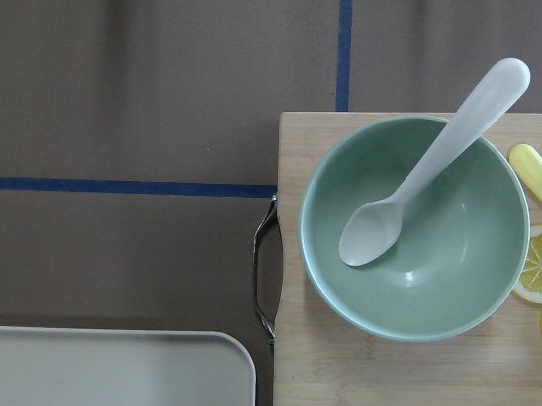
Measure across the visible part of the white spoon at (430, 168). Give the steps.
Actual size ≈ 16.0 cm
Opposite edges: (343, 260), (526, 67)
Apparent size = sqrt((526 - 343)^2 + (260 - 67)^2) = 266 px
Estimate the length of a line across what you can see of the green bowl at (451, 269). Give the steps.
Actual size ≈ 13.7 cm
Opposite edges: (309, 180), (516, 278)
Apparent size = sqrt((516 - 309)^2 + (278 - 180)^2) = 229 px
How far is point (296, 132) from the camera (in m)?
0.347
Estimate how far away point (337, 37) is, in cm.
36.5
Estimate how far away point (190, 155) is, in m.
0.365
